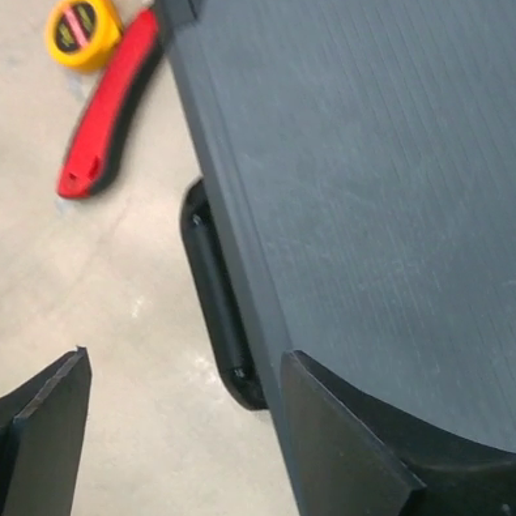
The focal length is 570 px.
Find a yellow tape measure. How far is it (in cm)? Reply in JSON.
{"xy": [85, 26], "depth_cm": 40.6}
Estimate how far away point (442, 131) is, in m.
0.211
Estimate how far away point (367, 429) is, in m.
0.084
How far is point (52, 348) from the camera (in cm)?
41.7
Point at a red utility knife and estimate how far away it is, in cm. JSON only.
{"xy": [89, 170], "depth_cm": 39.0}
